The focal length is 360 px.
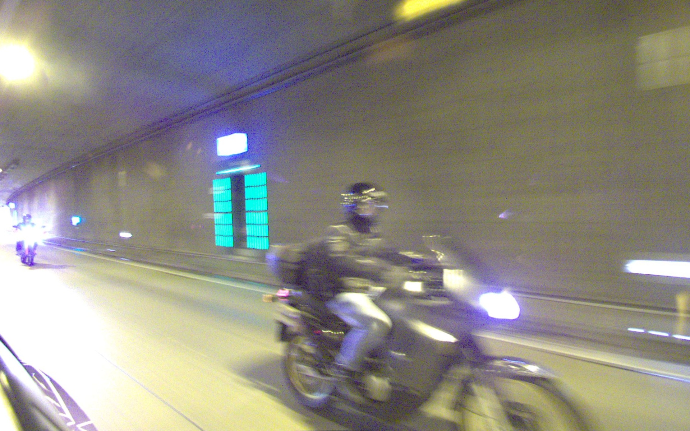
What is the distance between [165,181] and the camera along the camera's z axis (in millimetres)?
14206

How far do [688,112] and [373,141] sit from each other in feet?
15.7

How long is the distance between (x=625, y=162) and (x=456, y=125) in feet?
8.15

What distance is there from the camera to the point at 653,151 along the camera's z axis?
15.4 ft

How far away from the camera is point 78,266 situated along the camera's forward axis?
36.8 feet

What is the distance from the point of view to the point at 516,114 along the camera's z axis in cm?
571

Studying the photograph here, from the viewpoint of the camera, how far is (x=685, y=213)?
4533 millimetres

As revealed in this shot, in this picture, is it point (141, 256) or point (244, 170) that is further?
point (141, 256)

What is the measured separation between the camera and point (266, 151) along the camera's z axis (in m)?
9.92

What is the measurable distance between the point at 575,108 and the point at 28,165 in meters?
32.3

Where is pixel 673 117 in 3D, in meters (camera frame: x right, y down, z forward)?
(4.25, -1.20, 4.57)

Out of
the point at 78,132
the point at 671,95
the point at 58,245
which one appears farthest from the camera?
the point at 58,245

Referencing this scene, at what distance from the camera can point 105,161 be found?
62.4 ft

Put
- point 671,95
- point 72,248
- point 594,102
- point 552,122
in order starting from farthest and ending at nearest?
point 72,248, point 552,122, point 594,102, point 671,95

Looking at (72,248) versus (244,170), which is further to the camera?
(72,248)

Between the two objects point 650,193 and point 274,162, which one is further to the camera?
point 274,162

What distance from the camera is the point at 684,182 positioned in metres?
4.53

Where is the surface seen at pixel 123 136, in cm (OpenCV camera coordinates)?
(-966, -339, 1606)

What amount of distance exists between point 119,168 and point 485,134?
1768 cm

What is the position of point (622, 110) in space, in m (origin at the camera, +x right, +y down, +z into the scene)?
(3.85, -1.38, 4.89)

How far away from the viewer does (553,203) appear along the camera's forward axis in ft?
17.9

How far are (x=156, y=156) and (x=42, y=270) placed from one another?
5.83 m

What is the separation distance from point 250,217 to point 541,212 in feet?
27.8
